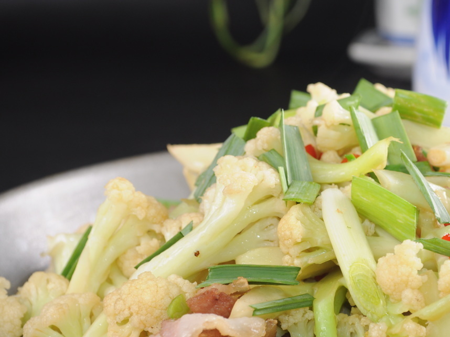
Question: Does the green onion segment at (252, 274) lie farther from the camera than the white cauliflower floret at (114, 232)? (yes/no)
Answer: No

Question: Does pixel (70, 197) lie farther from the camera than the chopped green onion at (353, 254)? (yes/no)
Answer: Yes

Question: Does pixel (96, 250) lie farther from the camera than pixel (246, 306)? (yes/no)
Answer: Yes

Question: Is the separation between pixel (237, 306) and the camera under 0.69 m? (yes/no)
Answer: Yes

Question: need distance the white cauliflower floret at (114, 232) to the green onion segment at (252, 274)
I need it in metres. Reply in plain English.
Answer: A string stretched from the white cauliflower floret at (114, 232) to the green onion segment at (252, 274) would measure 0.081 m.

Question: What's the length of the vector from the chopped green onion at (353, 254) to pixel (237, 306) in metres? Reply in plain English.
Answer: The chopped green onion at (353, 254) and pixel (237, 306) are 0.043 m apart.

